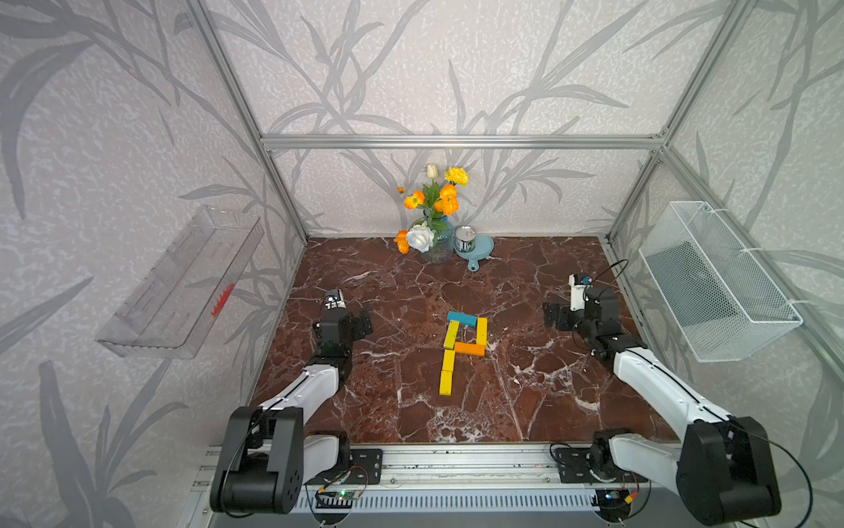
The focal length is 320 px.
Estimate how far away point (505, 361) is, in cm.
92.2
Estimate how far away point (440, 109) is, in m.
0.911
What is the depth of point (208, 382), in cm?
78.6
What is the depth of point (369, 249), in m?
1.210
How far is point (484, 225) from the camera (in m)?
1.238
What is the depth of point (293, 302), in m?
1.052
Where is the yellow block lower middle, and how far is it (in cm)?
(449, 355), 91.7 cm
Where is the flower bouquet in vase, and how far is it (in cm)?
(431, 236), 84.8 cm
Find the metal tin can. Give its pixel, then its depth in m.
(466, 236), 1.162 m
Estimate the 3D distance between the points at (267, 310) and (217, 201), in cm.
37.9
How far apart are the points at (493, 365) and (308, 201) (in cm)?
83.2
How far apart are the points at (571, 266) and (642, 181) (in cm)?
35.2
